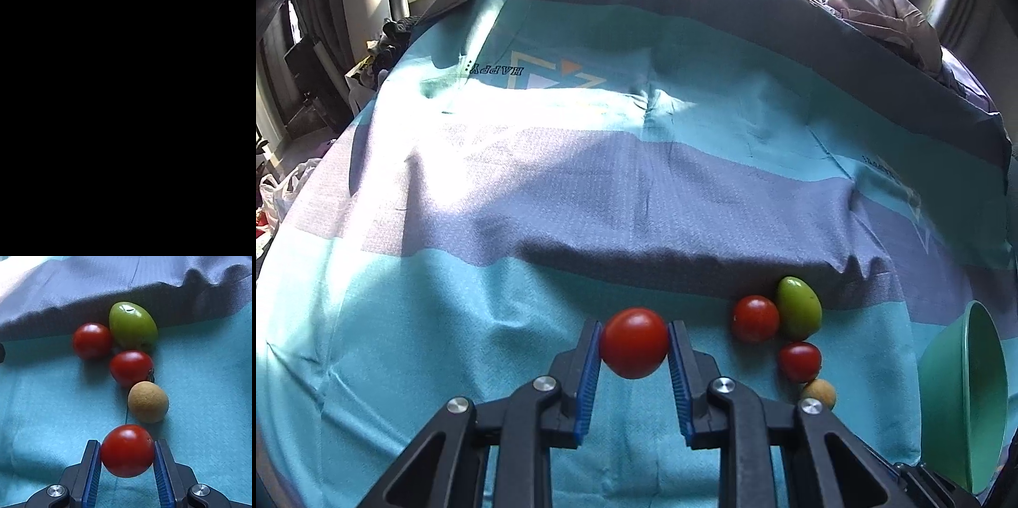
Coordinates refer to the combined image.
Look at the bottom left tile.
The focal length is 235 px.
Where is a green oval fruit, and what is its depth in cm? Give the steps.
Location: (133, 326)
Edge pixels: (109, 323), (157, 329)
Span in pixels = sqrt((157 - 109)^2 + (329 - 323)^2) = 48 px
Actual span ≈ 3.7 cm
Depth = focal length * actual span / span in pixels = 235 * 3.7 / 48 = 18.1 cm
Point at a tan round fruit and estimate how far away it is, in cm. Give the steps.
Location: (148, 402)
Edge pixels: (128, 393), (166, 412)
Span in pixels = sqrt((166 - 128)^2 + (412 - 393)^2) = 42 px
Actual span ≈ 2.6 cm
Depth = focal length * actual span / span in pixels = 235 * 2.6 / 42 = 14.5 cm
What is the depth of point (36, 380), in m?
0.199
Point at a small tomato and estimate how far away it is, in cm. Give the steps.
Location: (131, 369)
Edge pixels: (112, 375), (151, 359)
Span in pixels = sqrt((151 - 112)^2 + (375 - 359)^2) = 42 px
Actual span ≈ 3.0 cm
Depth = focal length * actual span / span in pixels = 235 * 3.0 / 42 = 16.8 cm
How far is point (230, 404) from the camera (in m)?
0.143
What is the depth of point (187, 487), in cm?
8.1
